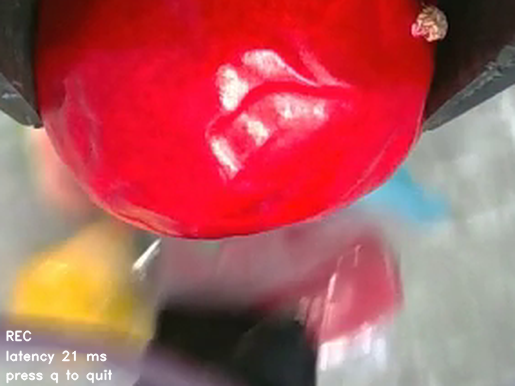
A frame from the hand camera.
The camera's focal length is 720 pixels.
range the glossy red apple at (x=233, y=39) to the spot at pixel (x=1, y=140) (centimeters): 29.9
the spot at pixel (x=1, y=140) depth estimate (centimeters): 37.3
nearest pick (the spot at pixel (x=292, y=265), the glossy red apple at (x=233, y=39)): glossy red apple at (x=233, y=39)
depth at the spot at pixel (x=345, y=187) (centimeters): 12.7
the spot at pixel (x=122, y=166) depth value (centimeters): 12.2
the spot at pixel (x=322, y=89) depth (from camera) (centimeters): 11.0
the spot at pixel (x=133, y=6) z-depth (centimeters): 11.0
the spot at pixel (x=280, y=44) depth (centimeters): 10.7
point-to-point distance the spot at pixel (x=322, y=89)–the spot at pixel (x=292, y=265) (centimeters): 24.3
